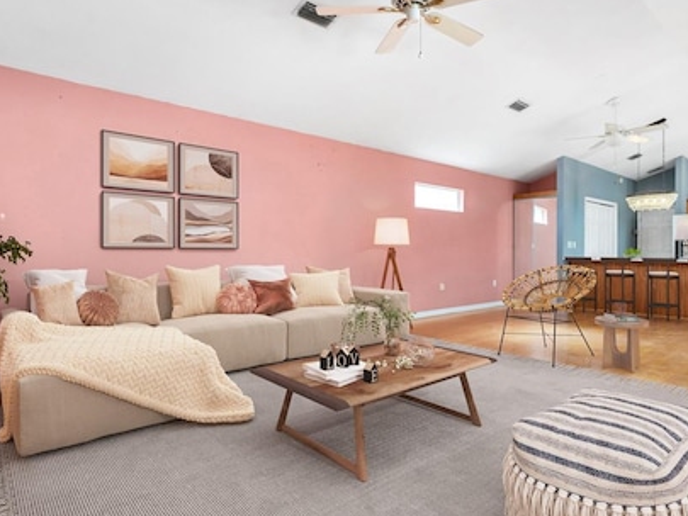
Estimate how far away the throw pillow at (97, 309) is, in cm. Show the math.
Endpoints: (77, 307), (118, 307)
Actual size ≈ 31.8 cm
Size in the image = 118 - 77 = 41 px
Focal length ≈ 450 px
Distance from the camera = focal length × actual size / size in the image = 450 × 31.8 / 41 = 349.0 cm
